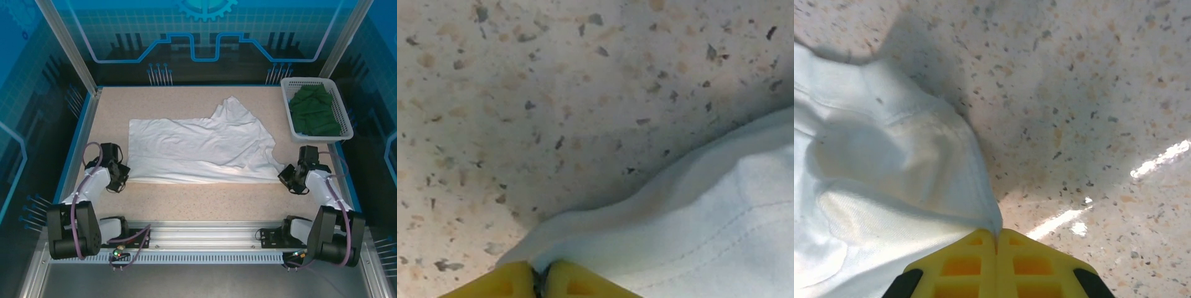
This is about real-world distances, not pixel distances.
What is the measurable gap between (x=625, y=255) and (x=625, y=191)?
16 mm

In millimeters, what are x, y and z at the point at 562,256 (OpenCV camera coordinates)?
(-7, 22, 102)

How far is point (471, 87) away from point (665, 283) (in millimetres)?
66

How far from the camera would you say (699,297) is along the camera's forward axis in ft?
0.425

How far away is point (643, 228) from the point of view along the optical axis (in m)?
0.110

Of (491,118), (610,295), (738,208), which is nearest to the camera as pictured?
(610,295)

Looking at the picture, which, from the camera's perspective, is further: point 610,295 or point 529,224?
point 529,224

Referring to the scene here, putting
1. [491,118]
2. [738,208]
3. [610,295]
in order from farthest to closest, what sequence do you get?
[738,208], [491,118], [610,295]

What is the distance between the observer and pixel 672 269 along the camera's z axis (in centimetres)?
12.1

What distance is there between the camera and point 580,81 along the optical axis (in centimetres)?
10.7

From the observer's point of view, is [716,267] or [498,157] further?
[716,267]

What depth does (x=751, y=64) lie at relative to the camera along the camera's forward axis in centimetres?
11.9

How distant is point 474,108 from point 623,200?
0.043 metres

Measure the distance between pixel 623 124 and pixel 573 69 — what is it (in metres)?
0.018

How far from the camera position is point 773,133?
0.403 feet

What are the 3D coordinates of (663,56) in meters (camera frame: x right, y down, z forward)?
(0.015, -0.021, 0.111)

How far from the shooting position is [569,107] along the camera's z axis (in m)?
0.108

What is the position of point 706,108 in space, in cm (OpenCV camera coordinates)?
(2.6, -1.0, 11.9)

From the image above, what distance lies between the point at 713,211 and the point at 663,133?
0.072 ft

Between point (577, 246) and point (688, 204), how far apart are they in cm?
2.8

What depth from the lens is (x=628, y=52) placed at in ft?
0.355

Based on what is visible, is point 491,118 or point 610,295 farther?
point 491,118

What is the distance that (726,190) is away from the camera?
0.394 feet
